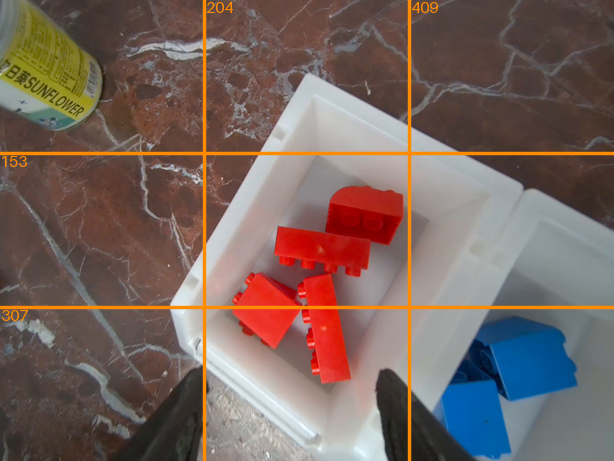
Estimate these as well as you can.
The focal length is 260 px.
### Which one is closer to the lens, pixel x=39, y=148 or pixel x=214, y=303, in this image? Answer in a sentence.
Between pixel x=214, y=303 and pixel x=39, y=148, the nearer to the camera turns out to be pixel x=214, y=303.

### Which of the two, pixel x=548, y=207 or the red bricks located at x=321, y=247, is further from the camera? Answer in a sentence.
Between pixel x=548, y=207 and the red bricks located at x=321, y=247, the more distant from the lens is the red bricks located at x=321, y=247.

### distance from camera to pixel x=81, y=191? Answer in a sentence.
The estimated depth of pixel x=81, y=191 from the camera is 9.1 in.

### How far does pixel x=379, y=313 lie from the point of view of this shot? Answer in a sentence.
From where the picture was taken, pixel x=379, y=313 is about 7.4 in away.

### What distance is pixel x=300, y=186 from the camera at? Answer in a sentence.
Looking through the camera, pixel x=300, y=186 is about 8.4 in away.

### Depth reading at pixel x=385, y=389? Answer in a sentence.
The camera's distance to pixel x=385, y=389 comes out to 3.4 in.

